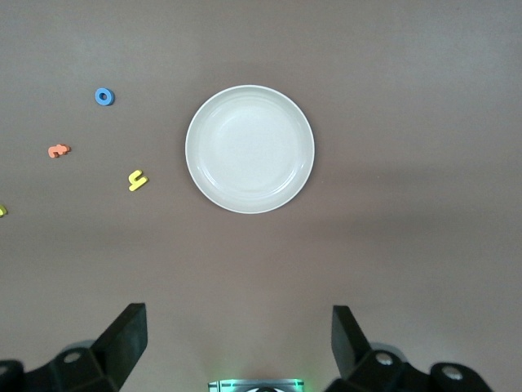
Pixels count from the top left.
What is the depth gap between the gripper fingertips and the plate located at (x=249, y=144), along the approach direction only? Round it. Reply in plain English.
Projected onto the approach axis, the distance from the fingertips to the plate located at (x=249, y=144) comes to 35 centimeters.

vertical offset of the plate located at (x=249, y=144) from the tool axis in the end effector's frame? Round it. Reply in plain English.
The up/down move of the end effector in its own frame that lines it up with the plate located at (x=249, y=144) is 10 centimeters up.

